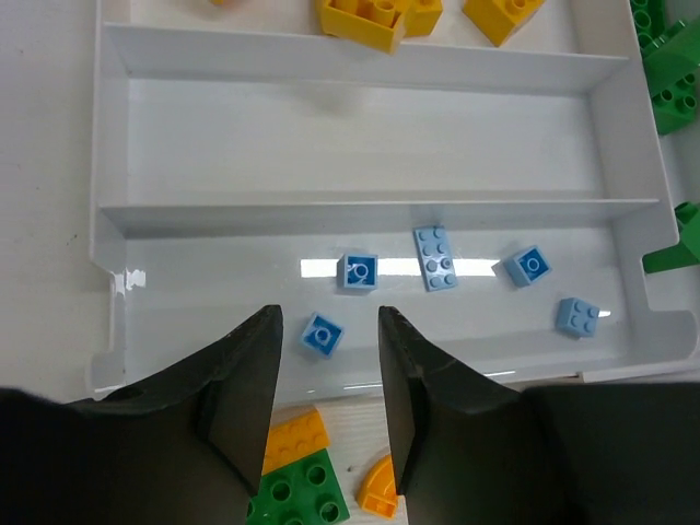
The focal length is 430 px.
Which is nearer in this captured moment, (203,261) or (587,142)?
(203,261)

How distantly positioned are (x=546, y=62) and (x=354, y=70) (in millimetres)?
102

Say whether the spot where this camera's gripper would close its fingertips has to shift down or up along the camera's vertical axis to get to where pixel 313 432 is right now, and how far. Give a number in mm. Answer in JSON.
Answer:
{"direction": "down", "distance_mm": 55}

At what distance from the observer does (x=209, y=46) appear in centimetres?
19.4

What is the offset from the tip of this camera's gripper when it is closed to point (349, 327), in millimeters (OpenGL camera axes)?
(4, -12, -54)

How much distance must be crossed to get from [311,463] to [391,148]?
158 mm

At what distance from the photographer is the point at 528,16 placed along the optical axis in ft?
0.798

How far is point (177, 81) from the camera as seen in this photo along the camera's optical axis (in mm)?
209

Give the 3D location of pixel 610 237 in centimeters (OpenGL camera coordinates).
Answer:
(14.7, 1.8, -24.1)

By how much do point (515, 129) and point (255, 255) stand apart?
0.162 m

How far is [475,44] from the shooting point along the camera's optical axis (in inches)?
9.77

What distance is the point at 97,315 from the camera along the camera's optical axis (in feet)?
0.609

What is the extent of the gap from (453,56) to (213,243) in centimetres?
15.0

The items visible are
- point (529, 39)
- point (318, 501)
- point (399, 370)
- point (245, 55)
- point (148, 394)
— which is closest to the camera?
point (148, 394)

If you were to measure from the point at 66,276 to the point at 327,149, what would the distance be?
0.134m

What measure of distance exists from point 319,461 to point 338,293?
0.075m

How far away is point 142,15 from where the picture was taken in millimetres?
212

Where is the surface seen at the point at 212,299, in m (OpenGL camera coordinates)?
(-0.064, -0.014, -0.194)

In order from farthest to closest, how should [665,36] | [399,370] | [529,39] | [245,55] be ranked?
[529,39]
[665,36]
[245,55]
[399,370]

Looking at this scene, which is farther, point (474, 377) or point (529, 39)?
point (529, 39)

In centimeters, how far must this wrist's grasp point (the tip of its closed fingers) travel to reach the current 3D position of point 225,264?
7.4

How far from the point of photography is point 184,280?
0.634 ft

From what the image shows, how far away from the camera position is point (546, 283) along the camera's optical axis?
0.749ft

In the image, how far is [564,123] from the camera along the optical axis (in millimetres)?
250

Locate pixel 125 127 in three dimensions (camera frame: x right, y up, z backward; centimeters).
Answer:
(-10.5, 6.5, -19.6)

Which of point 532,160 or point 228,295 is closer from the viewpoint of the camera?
point 228,295

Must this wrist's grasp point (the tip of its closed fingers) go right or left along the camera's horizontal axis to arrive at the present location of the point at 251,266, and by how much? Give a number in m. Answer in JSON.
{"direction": "left", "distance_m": 0.042}
